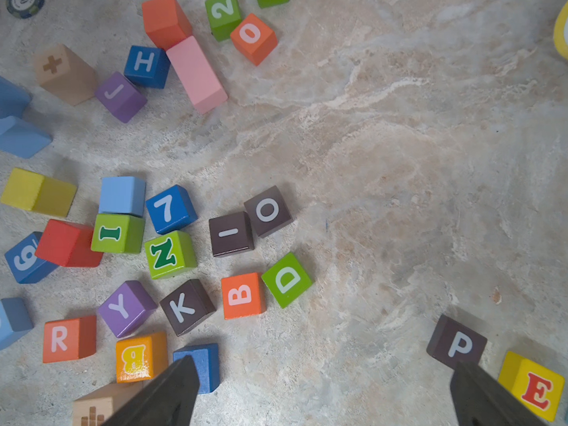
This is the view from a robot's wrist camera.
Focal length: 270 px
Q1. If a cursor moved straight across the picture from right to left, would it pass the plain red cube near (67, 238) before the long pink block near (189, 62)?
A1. no

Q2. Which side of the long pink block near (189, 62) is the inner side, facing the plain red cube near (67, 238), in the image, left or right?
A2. left

